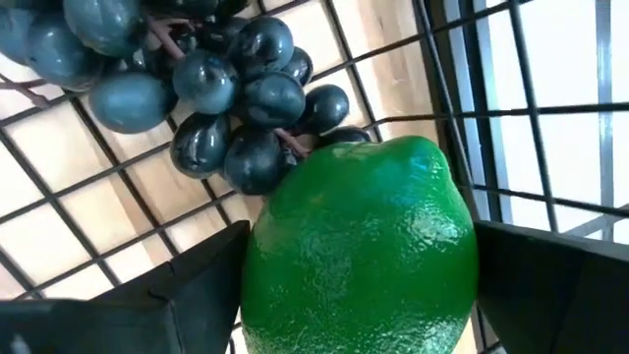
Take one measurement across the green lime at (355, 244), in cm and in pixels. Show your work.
Real size ≈ 5.7 cm
Edges: (249, 244), (476, 244)
Size in pixels = 476 − 249 = 227 px
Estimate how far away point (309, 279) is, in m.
0.072
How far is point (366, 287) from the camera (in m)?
0.071
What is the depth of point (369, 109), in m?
0.130
